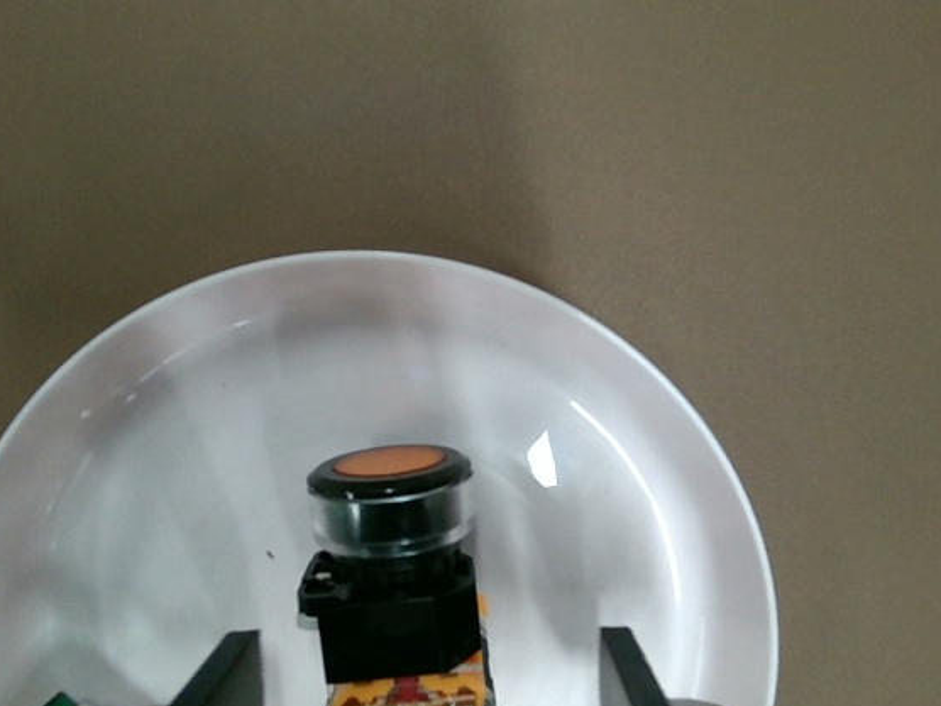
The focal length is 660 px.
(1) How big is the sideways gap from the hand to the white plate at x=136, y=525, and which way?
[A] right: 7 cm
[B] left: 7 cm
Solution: [B] left: 7 cm
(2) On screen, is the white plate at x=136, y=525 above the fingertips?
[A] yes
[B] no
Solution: [A] yes
